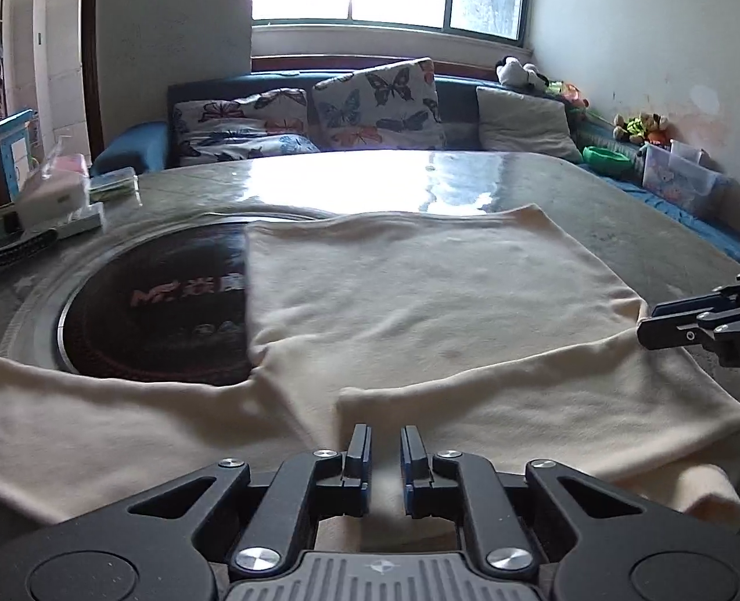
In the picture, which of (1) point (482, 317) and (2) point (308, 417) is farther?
(1) point (482, 317)

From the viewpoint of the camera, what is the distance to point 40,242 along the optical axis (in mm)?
338

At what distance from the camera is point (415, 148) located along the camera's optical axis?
1.984m

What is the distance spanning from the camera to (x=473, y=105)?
2.147 metres

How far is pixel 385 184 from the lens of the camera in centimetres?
49.5

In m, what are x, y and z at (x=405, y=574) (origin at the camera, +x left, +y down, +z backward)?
(-0.005, 0.042, -0.057)

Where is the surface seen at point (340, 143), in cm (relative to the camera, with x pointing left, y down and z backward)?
(13.8, -72.5, -190.5)

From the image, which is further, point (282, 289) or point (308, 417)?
point (282, 289)

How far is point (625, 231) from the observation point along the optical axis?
0.446 m

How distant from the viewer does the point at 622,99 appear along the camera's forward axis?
2125 millimetres

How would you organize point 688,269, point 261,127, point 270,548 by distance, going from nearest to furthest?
1. point 270,548
2. point 688,269
3. point 261,127

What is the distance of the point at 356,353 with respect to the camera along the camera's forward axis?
0.771 feet

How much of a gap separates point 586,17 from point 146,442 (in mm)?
3205

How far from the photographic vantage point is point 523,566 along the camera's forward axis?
5.6cm

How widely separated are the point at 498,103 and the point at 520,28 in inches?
51.97

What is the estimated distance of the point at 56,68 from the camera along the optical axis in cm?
291.0

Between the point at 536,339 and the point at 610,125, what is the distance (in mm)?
2534

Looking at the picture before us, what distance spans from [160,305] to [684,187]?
2.190m

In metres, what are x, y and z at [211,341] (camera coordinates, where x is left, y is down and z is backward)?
(0.096, 0.024, -0.249)

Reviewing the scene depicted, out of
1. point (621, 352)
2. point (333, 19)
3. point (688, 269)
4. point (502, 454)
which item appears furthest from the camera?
point (333, 19)

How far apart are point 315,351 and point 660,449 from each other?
18.7cm

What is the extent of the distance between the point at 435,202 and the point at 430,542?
0.377m

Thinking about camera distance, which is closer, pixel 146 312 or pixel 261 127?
pixel 146 312
